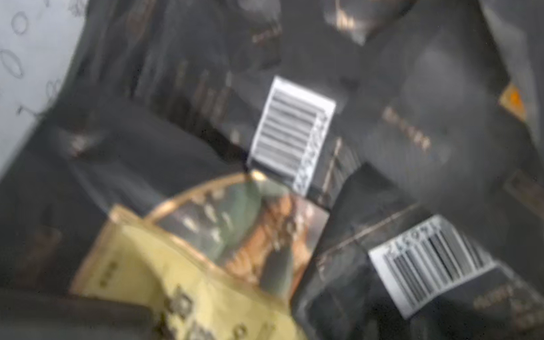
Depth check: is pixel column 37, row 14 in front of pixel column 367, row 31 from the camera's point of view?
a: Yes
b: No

b

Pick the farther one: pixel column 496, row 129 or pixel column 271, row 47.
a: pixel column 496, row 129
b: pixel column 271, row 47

b

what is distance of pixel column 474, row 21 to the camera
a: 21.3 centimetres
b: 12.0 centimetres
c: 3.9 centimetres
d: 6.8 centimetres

d

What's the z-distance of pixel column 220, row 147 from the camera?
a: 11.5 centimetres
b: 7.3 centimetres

a

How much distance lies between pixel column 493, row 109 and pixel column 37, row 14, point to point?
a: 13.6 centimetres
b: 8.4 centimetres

a

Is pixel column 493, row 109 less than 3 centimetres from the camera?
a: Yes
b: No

b

